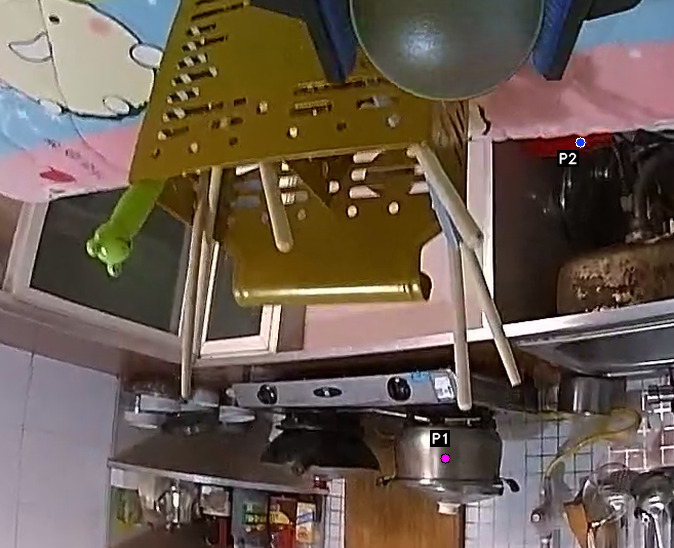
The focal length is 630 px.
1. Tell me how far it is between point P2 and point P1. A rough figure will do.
0.8 metres
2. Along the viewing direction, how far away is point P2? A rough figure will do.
1.3 metres
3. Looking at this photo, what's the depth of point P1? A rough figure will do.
1.3 metres
